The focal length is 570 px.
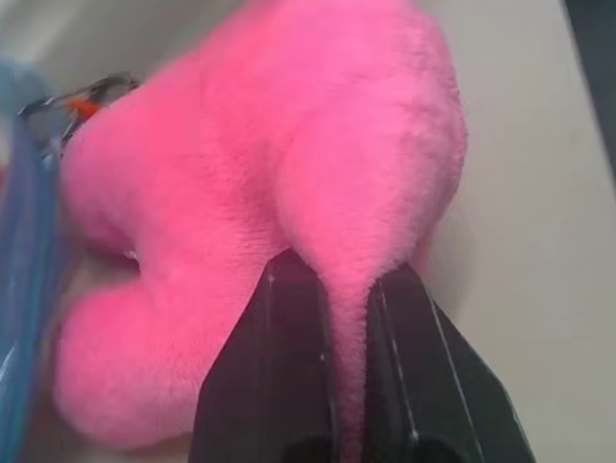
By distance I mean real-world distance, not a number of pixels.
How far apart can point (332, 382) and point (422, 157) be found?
1.50 inches

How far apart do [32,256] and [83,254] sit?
0.037m

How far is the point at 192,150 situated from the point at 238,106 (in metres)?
0.013

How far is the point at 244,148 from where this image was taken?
0.102 m

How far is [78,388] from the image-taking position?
115mm

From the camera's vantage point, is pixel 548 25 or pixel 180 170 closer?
pixel 180 170

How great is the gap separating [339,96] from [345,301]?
35mm

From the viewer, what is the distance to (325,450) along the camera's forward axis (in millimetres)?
59

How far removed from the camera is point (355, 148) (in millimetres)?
84

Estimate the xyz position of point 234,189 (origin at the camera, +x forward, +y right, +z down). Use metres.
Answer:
(0.103, -0.013, -0.008)

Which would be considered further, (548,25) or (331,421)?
(548,25)

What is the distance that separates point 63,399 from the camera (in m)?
0.119

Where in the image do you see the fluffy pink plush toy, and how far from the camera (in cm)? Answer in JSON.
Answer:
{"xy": [263, 164], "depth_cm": 9.9}

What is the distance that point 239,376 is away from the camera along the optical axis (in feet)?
0.210

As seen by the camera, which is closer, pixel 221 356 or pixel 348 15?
pixel 221 356

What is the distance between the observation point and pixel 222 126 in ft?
0.351

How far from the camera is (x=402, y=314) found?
69mm

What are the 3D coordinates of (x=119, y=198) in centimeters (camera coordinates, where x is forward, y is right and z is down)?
(12.3, -4.1, -0.7)
